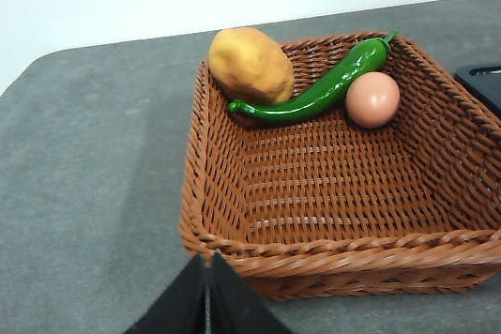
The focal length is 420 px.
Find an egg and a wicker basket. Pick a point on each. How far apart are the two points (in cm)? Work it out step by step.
Egg: at (372, 98), depth ≈ 34.7 cm
Wicker basket: at (325, 205), depth ≈ 29.8 cm
Offset in the image plane ≈ 9.8 cm
Depth offset = 34.7 - 29.8 = 4.9 cm
Straight-line distance = sqrt(offset in the image plane^2 + depth offset^2) = sqrt(9.8^2 + 4.9^2) = 11.0 cm
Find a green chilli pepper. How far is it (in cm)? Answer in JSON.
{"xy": [366, 57], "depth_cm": 38.4}
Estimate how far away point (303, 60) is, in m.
0.424
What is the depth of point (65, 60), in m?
0.687
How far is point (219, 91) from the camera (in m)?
0.377
